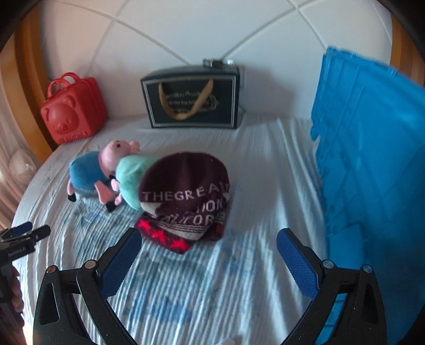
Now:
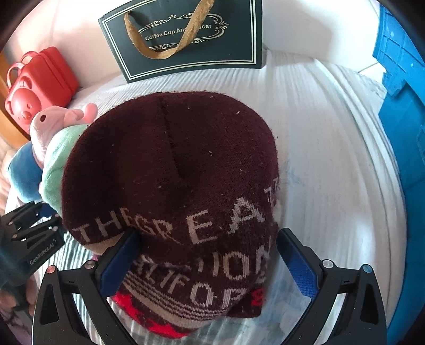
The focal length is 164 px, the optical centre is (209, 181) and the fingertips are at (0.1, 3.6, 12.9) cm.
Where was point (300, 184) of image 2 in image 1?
[242, 191]
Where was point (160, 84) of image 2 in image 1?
[175, 134]
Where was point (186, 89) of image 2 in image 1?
[190, 142]
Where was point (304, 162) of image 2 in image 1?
[246, 181]
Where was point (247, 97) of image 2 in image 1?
[224, 149]
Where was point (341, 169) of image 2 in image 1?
[267, 184]
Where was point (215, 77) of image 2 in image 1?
[208, 135]
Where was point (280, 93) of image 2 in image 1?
[243, 147]
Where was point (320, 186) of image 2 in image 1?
[253, 191]
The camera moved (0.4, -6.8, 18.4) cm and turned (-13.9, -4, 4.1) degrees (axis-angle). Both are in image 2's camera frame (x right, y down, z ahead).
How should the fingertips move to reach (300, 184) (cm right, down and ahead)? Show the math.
In image 1: (242, 191)
Lens distortion: too large to triangulate
Depth ≈ 13.7 cm
Right of the camera ≈ 8.6 cm
Down from the camera ≈ 0.3 cm
From the fingertips = (right, down, depth) - fingertips = (8.6, 0.3, 13.7) - (0.1, 3.6, 12.9) = (8.5, -3.3, 0.8) cm
If I closed now, would that point be between the fingertips? no
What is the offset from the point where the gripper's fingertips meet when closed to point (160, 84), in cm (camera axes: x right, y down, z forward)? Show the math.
In image 1: (175, 134)
Lens distortion: too large to triangulate
Depth ≈ 25.2 cm
Right of the camera ≈ -8.8 cm
Down from the camera ≈ -17.7 cm
From the fingertips = (right, down, depth) - fingertips = (-8.8, -17.7, 25.2) - (0.1, 3.6, 12.9) = (-8.9, -21.3, 12.3) cm
If I closed now, would that point be between the fingertips? no
